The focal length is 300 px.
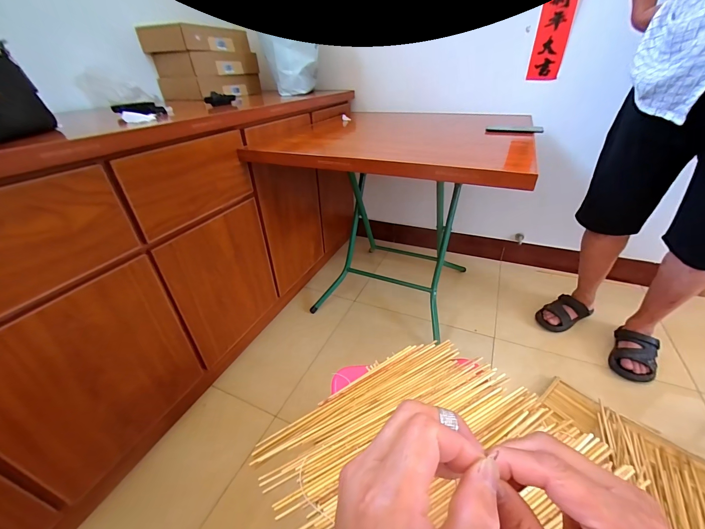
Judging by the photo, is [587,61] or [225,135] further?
[587,61]

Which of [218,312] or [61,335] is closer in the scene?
[61,335]

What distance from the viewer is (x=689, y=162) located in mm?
812

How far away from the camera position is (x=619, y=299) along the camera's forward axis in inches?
46.70

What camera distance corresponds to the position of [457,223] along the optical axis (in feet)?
5.148

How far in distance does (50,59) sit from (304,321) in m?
1.207

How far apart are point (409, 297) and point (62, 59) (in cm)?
148.0

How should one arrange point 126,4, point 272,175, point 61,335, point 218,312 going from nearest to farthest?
point 61,335 → point 218,312 → point 272,175 → point 126,4

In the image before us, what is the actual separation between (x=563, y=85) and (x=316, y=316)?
1.380 metres

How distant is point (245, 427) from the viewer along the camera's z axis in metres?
0.861

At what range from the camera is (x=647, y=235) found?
967mm

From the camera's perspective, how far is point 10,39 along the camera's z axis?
2.754 ft

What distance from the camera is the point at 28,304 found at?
0.525m

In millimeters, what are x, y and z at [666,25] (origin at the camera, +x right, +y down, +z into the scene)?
(769, -584, 727)

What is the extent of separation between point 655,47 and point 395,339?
110.5 cm

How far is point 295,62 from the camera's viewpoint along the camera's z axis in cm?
121.9

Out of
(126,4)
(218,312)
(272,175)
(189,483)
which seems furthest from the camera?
(126,4)

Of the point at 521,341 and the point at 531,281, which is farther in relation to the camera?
the point at 531,281

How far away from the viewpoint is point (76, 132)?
1.084 metres

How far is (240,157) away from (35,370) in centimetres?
67.3

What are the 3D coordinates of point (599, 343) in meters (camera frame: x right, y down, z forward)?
(0.904, 0.289, 1.087)

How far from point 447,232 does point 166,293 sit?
0.935m

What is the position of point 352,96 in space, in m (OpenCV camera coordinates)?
(0.000, -0.800, 1.413)
